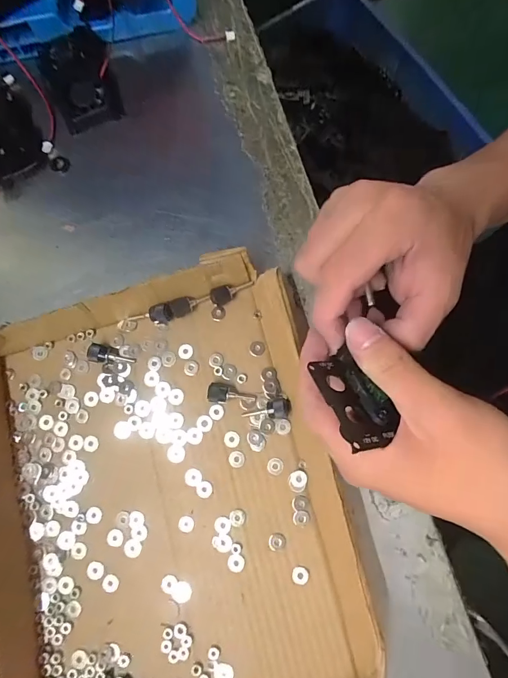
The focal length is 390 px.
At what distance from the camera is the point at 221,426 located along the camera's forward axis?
11.74 inches

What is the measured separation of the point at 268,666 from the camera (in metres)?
0.261

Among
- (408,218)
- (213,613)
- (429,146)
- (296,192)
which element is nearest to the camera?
(408,218)

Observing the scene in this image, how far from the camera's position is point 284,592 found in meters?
0.271

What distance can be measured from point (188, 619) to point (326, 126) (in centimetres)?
100.5

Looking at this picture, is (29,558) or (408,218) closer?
(408,218)

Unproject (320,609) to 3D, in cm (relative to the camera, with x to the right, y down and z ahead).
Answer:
(4.6, 19.0, 26.7)

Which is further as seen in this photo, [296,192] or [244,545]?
[296,192]

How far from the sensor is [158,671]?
0.268m

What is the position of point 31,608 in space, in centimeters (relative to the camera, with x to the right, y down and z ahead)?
(-16.1, 19.5, 27.8)

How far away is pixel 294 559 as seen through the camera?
0.904ft

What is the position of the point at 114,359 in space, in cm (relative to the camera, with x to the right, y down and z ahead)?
(-11.2, 1.7, 31.2)

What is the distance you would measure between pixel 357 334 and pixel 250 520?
6.74 inches

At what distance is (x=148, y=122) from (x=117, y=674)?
44.1cm

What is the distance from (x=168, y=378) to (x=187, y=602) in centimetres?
16.3

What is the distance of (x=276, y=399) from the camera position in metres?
0.290

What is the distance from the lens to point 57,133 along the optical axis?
1.186 feet

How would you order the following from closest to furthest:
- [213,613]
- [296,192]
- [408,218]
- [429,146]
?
[408,218] < [213,613] < [296,192] < [429,146]

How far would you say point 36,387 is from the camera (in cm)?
31.5

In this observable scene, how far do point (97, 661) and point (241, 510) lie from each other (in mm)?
144

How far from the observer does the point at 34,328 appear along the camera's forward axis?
0.304 m

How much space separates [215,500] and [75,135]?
1.132ft
